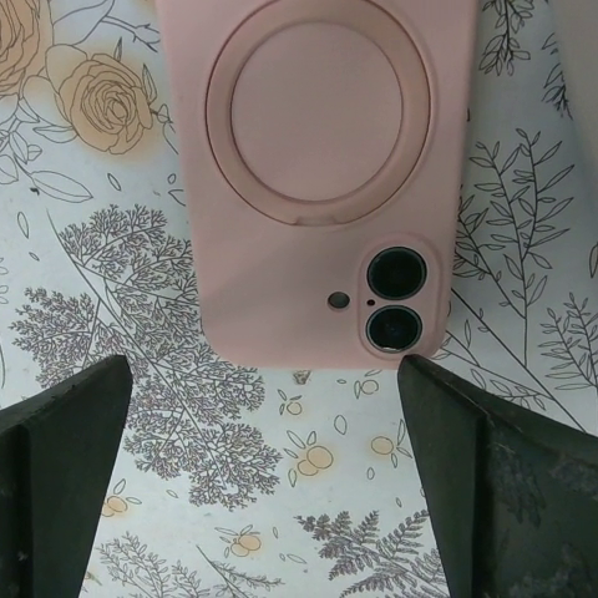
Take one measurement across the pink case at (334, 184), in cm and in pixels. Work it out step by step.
Real size ≈ 7.4 cm
Edge pixels: (186, 184), (459, 184)
Size in the image = 459 − 186 = 273 px
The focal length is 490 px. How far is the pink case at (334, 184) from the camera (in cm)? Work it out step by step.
Depth = focal length × real size / size in the image = 490 × 7.4 / 273 = 13.3 cm
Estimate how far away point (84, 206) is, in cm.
15.6
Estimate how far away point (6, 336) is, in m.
0.184
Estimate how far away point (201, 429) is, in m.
0.189
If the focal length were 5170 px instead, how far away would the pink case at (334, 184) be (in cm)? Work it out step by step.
Depth = focal length × real size / size in the image = 5170 × 7.4 / 273 = 140.1 cm
